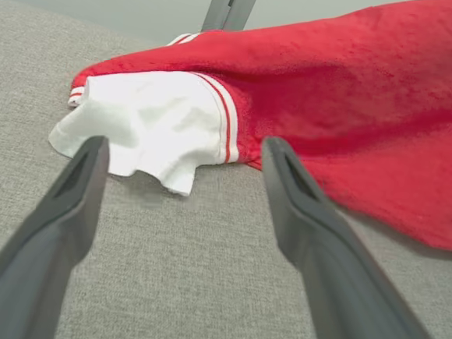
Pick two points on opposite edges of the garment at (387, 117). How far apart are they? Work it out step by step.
Actual size: about 16.4 cm
Edges: (358, 11), (421, 240)
Size in the image = sqrt((421 - 358)^2 + (240 - 11)^2) = 238 px
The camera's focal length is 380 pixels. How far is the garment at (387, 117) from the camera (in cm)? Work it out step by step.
Distance from the camera = focal length * actual size / size in the image = 380 * 16.4 / 238 = 26.2 cm
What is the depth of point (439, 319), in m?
0.223
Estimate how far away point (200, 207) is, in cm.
23.4
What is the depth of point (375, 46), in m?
0.240
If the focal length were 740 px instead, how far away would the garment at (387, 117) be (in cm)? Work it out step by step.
Distance from the camera = focal length * actual size / size in the image = 740 * 16.4 / 238 = 51.0 cm
